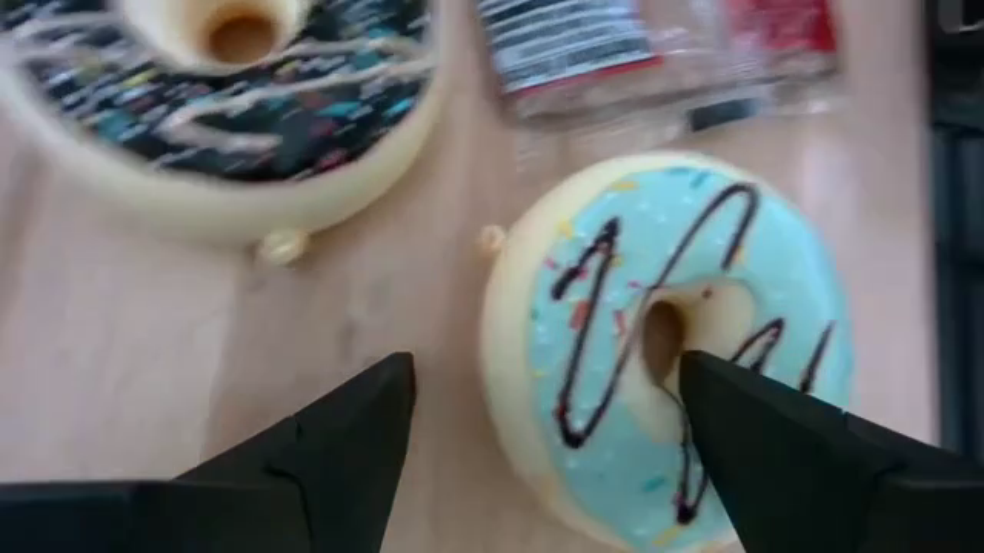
Question: If you covered the left half of this photo with your hand, would most of the chocolate-iced donut at (231, 106) still be visible?
a) no
b) yes
Answer: a

Question: If the chocolate drizzle at (628, 351) were in the middle of the frame, which direction, right or left, would the camera turn to put the chocolate-iced donut at (231, 106) there instead?
a) right
b) left
Answer: b

